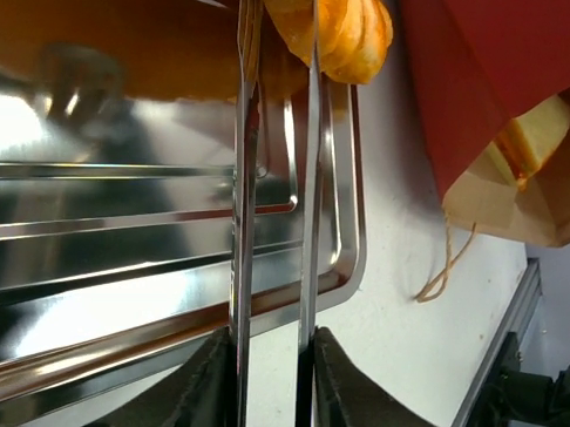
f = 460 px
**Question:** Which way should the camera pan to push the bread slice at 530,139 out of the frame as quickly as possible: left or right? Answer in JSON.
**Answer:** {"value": "left"}

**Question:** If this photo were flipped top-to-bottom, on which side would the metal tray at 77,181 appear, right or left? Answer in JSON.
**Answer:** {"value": "left"}

